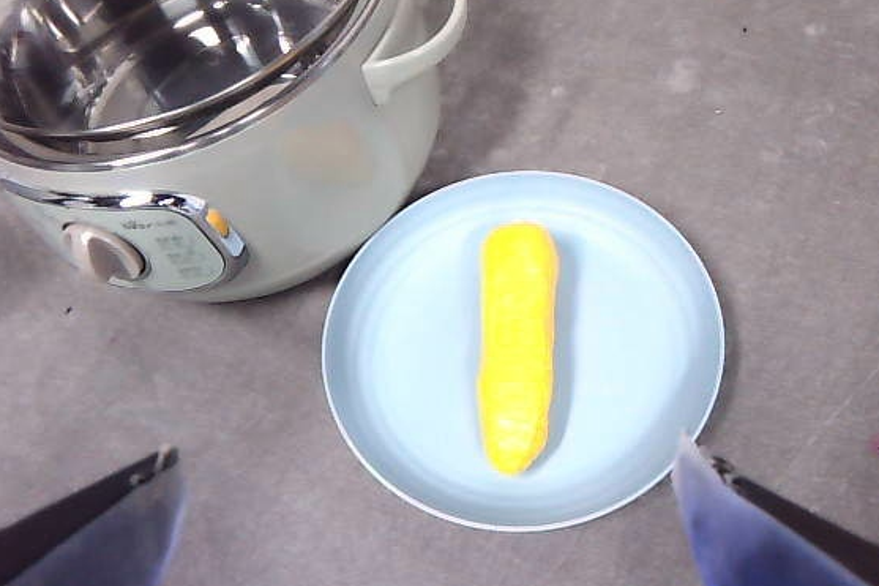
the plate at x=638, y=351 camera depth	363 mm.
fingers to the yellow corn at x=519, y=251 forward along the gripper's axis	235 mm.
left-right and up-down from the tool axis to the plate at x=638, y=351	104 mm right; 69 mm down.
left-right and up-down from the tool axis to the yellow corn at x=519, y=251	43 mm right; 21 mm down.
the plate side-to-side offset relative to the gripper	104 mm right.
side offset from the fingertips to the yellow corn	43 mm right.
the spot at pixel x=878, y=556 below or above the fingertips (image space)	Below.
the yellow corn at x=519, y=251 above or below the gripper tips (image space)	Above.
